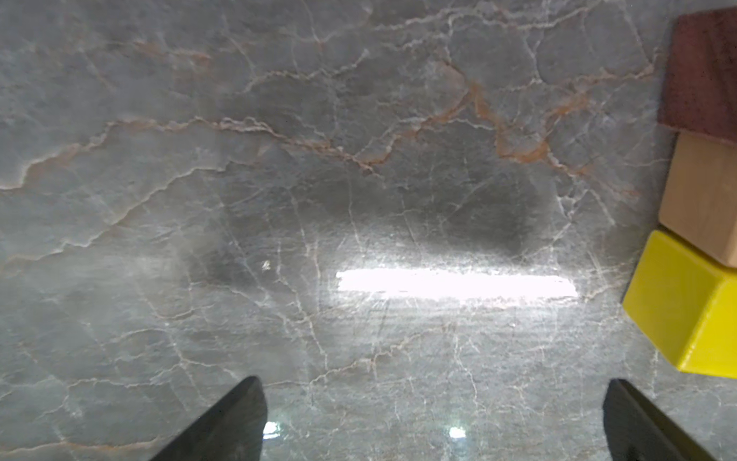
(1) Guess how far the surface at [123, 390] is from the lens. In cm, please.
Solution: 14.7 centimetres
(2) Looking at this photo, is the surface at [628, 4] or the surface at [597, 198] farther from where the picture was taken?
Solution: the surface at [597, 198]
(3) Which one's further back, the surface at [635, 72] or the surface at [517, 397]?
Solution: the surface at [517, 397]
